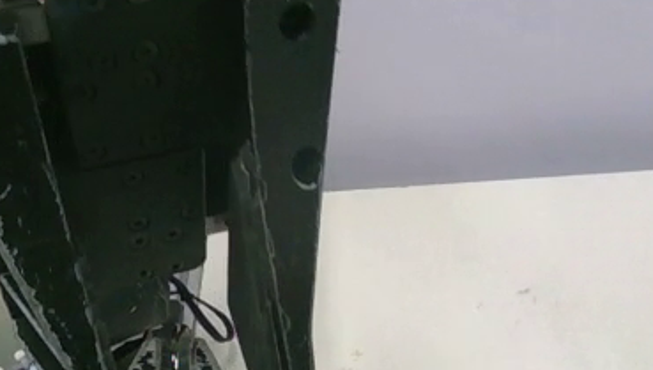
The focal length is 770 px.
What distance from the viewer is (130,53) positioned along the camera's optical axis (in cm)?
16.4

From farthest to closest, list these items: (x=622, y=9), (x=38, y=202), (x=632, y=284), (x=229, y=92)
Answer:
(x=622, y=9) → (x=632, y=284) → (x=229, y=92) → (x=38, y=202)

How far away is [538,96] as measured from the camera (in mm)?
760

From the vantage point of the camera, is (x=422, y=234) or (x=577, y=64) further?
(x=577, y=64)

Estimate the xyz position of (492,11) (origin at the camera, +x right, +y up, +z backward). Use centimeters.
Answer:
(13.8, 14.7, -71.5)

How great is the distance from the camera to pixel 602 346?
1.836ft

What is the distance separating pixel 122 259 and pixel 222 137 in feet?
0.13

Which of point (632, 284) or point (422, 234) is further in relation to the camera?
point (422, 234)

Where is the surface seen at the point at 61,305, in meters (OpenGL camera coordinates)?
(-0.059, -0.026, -0.161)

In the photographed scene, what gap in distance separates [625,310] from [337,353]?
0.683 feet

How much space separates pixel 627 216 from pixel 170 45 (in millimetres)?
588

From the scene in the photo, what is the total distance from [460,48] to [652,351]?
1.020ft

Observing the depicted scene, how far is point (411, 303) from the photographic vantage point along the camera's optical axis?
23.75 inches

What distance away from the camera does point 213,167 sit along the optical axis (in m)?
0.19

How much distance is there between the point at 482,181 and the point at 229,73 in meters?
0.66

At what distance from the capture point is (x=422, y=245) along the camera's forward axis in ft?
2.17

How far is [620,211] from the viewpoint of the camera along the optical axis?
0.69m

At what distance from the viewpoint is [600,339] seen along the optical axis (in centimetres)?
56.4

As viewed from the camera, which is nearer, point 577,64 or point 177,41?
point 177,41

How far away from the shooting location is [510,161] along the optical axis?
797 mm

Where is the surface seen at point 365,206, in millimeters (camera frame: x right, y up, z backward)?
(32, -21, -717)

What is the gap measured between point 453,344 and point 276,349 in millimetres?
408

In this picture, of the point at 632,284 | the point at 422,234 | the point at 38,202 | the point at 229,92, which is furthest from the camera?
the point at 422,234
